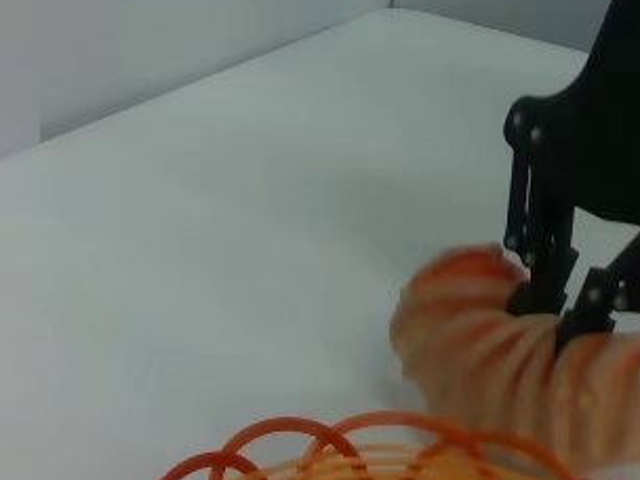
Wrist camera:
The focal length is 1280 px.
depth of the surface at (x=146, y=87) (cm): 66
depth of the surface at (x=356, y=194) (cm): 59
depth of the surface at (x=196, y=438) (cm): 41
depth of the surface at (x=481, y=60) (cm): 81
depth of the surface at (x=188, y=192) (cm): 58
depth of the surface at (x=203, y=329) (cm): 47
